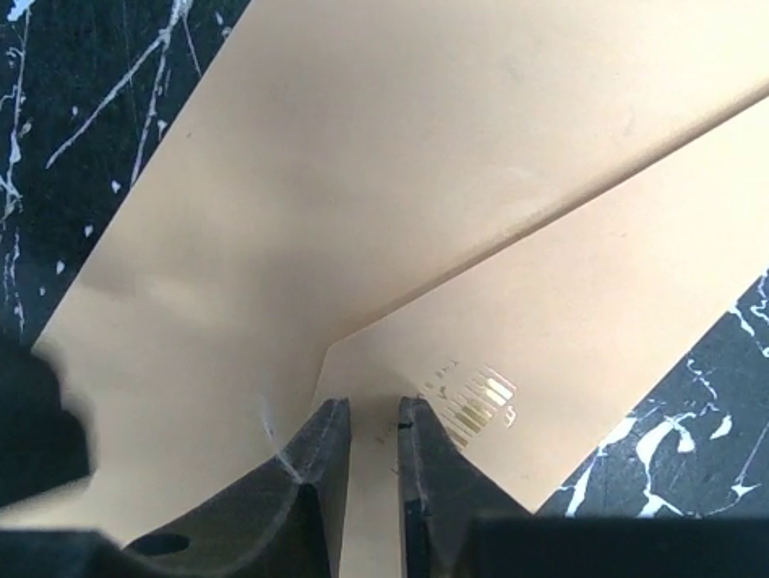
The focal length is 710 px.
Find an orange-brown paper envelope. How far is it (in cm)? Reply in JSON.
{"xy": [494, 109], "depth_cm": 13.2}
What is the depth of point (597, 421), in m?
0.152
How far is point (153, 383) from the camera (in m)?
0.152
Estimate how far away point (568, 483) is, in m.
0.157
